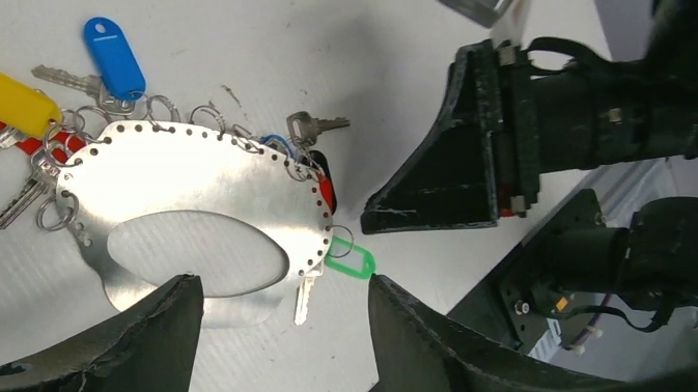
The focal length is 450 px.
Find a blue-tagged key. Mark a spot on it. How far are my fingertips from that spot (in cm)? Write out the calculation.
Where the fingertips would meet: pixel (284, 284), depth: about 14.9 cm
Blue-tagged key: pixel (103, 34), depth: about 25.5 cm
Ahead = object depth - fingertip depth = 25.5 - 14.9 = 10.6 cm
Right of the fingertips: about -10.4 cm
Down from the fingertips: about -12.9 cm
Distance = sqrt(ahead^2 + right^2 + down^2) = sqrt(10.6^2 + (-10.4)^2 + (-12.9)^2) = 19.7 cm
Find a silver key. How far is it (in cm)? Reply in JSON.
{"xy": [8, 136], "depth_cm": 23.8}
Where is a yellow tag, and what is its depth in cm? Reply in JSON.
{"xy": [2, 99], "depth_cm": 22.8}
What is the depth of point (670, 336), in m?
0.580
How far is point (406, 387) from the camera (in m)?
0.101
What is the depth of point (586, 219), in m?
0.486
